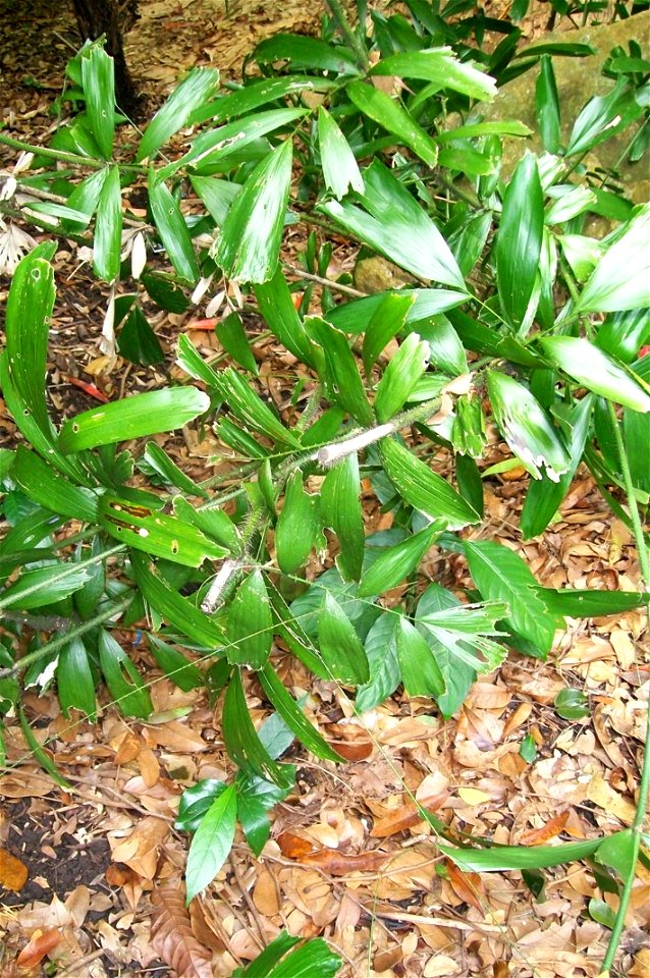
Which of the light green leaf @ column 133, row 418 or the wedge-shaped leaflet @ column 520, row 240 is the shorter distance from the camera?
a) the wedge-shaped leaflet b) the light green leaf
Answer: b
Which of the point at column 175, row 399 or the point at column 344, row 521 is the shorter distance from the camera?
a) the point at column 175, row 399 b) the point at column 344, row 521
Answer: a
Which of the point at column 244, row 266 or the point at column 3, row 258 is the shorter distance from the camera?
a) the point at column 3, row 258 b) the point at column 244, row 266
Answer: b
